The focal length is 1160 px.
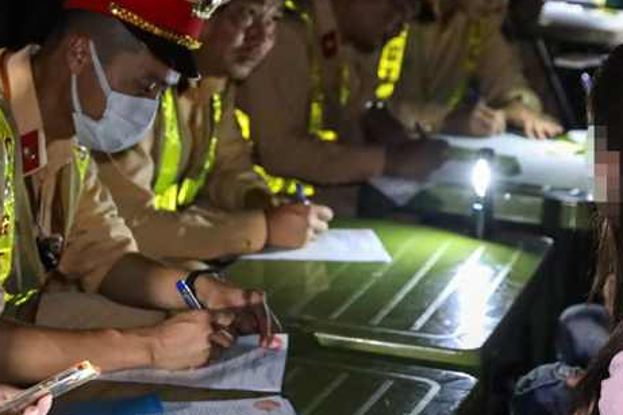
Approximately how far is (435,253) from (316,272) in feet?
1.05

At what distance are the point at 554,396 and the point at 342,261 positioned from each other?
1.87ft

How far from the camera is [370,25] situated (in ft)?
12.7

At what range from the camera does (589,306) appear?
9.14 feet

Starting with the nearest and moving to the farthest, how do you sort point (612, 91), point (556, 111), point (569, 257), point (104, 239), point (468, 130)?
point (612, 91) → point (104, 239) → point (569, 257) → point (468, 130) → point (556, 111)

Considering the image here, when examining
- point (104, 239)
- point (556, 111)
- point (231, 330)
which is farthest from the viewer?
point (556, 111)

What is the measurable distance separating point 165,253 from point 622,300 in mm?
1617

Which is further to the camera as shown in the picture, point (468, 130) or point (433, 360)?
point (468, 130)

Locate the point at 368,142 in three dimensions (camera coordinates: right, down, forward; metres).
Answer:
(0.20, -0.23, 4.16)

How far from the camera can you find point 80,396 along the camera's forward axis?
76.2 inches

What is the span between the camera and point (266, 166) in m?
3.72

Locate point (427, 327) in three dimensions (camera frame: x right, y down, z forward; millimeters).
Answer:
(226, 235, 2274)

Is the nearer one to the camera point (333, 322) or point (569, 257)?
point (333, 322)

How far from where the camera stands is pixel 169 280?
2501 millimetres

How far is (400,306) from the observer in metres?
2.39

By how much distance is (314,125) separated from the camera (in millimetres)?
3816

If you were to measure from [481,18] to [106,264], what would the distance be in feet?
8.37

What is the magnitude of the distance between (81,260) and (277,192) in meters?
1.06

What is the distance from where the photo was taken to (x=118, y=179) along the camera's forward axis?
2.98m

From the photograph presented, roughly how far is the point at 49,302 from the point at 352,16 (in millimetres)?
1720

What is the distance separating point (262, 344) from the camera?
2.15 m

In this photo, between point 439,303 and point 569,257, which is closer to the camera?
point 439,303

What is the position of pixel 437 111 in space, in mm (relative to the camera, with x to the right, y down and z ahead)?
(495, -379, 4620)
